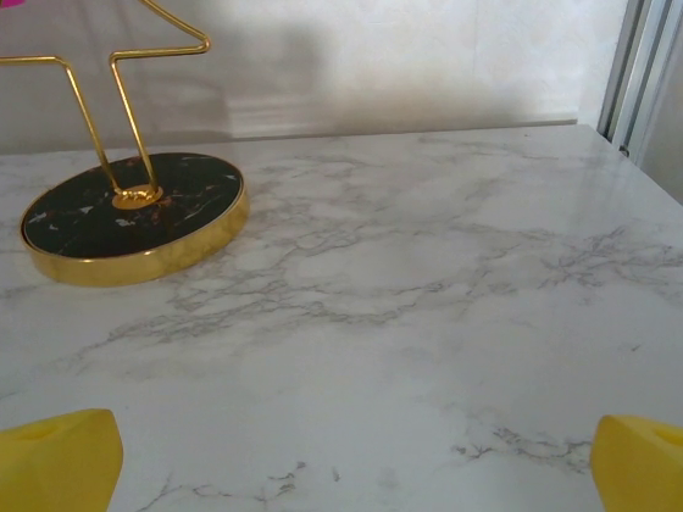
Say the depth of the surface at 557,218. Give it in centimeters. around 33.8 centimeters
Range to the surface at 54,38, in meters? around 0.427 meters
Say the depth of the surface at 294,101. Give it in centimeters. around 47.1 centimeters
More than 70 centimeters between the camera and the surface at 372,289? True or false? false
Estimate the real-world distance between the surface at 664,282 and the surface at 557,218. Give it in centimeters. around 8.3 centimeters
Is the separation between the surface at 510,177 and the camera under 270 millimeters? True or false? false
